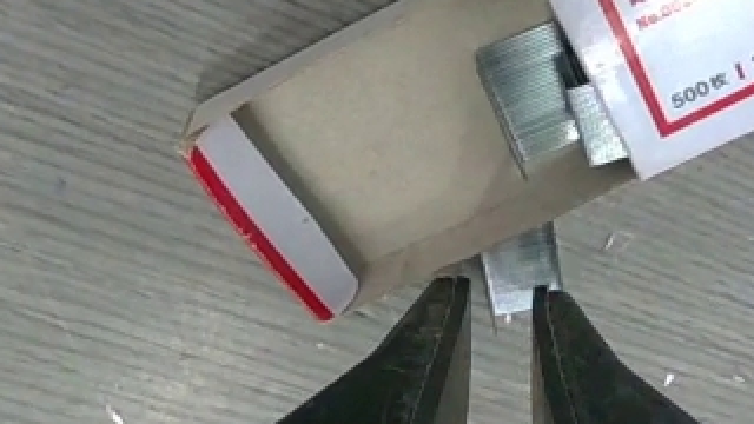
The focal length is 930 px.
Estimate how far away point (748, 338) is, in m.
0.169
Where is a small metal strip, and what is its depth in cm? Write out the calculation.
Position in the image: (521, 265)
Edges: (486, 280), (557, 262)
Size in pixels = √((557 − 486)² + (280 − 262)²) = 73 px
True size ≈ 1.2 cm
Distance from the camera = focal length × true size ÷ size in pixels = 930 × 1.2 ÷ 73 = 15.3 cm
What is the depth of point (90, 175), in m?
0.140
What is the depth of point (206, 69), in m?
0.132
